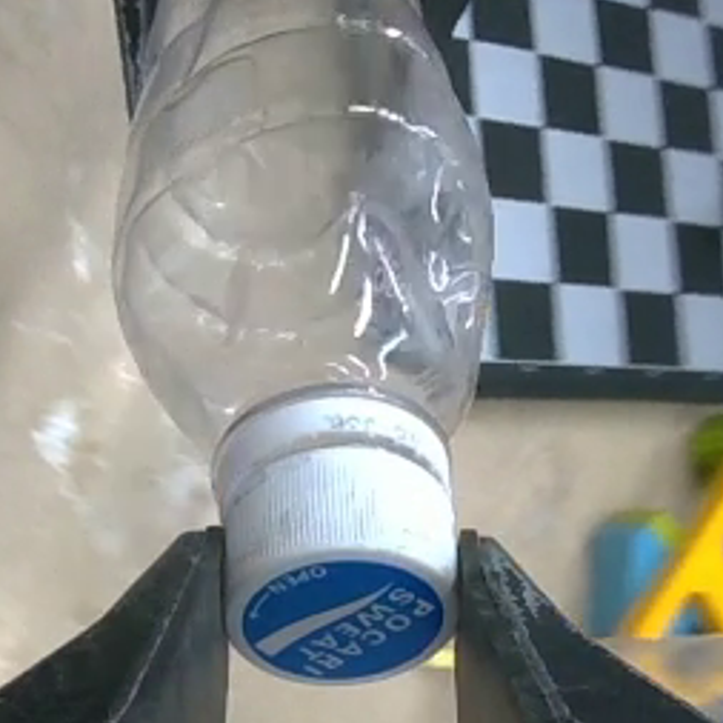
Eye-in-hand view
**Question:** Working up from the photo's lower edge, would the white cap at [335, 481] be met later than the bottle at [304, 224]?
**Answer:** no

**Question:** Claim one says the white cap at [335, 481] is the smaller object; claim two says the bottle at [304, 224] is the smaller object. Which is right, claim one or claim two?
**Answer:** claim one

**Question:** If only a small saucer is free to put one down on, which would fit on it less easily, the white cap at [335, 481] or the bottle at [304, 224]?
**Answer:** the bottle

